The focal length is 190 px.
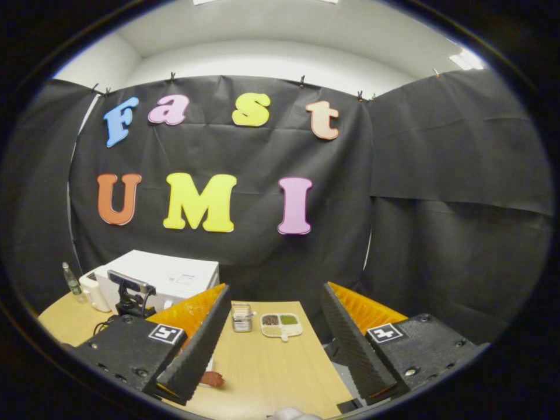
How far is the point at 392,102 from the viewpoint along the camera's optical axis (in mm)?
755

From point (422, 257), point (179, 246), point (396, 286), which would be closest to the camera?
point (422, 257)

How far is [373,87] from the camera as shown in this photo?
0.97 metres

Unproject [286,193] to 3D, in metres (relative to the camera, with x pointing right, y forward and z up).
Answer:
(0.030, 0.899, 0.088)

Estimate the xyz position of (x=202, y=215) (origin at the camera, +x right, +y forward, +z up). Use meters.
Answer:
(-0.379, 0.855, -0.030)

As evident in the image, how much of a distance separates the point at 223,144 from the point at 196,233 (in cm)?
52.0

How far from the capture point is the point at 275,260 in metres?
0.91

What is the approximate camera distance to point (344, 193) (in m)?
0.94

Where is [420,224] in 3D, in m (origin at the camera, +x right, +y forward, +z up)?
(0.612, 0.637, -0.065)

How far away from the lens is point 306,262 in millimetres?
924

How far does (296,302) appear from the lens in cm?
78.3

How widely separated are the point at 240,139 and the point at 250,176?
0.750ft

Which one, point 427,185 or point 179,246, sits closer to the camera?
point 427,185

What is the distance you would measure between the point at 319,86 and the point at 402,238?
1.11 meters

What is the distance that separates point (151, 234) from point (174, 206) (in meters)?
0.22

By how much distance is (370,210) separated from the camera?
37.42 inches

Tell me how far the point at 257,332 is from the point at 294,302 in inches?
10.99

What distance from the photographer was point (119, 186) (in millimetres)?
735

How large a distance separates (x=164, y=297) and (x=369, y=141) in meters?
1.27

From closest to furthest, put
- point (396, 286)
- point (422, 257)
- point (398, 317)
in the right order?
point (398, 317)
point (422, 257)
point (396, 286)

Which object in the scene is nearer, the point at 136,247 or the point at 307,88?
the point at 136,247

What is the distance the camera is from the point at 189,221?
0.84m

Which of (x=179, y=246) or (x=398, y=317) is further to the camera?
(x=179, y=246)
